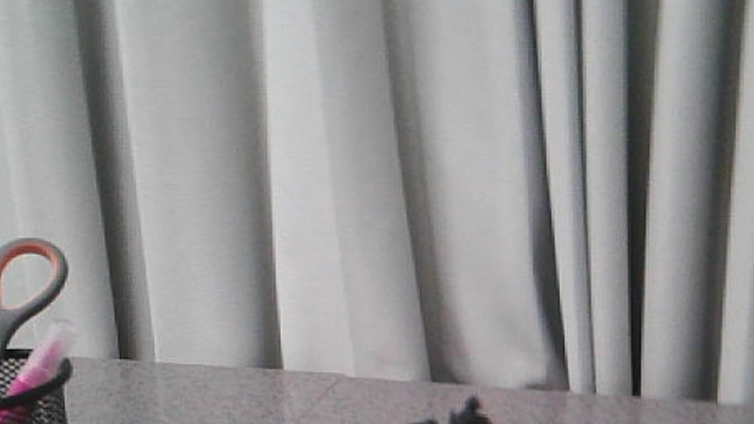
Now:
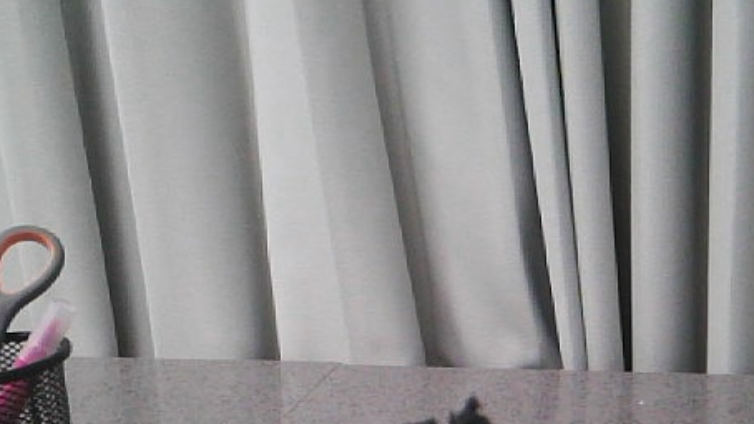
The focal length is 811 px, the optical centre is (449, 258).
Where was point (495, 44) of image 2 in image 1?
[513, 57]
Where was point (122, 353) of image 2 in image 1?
[122, 356]
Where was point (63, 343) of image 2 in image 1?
[64, 364]
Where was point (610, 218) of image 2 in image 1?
[623, 239]
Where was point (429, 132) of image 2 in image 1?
[442, 143]
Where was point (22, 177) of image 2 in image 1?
[27, 175]
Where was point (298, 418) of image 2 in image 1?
out of view
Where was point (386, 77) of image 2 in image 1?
[400, 86]
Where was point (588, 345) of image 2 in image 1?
[597, 366]
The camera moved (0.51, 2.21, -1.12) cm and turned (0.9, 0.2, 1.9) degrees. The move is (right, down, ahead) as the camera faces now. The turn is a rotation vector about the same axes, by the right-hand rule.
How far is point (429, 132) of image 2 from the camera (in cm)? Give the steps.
Match in image 1: (442, 143)
Lens distortion: small
Corrected for the turn = (442, 143) rotated by (-0.9, -0.2, -1.9) degrees = (436, 156)
Disparity in y = 156 - 132 = 24 px
Pixels from centre = 156 - 258 = -102 px
Depth = (focal length × move down - pixels from centre × move ahead) / disparity = (811 × 2.21 - (-102) × (-1.12)) / 24 = (1792.31 - 114.24) / 24 = 1678.07 / 24 = 69.9 cm
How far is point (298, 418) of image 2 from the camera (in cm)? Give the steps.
Match in image 1: out of view, so can't triangulate
Depth by eye ≈ 57.8 cm
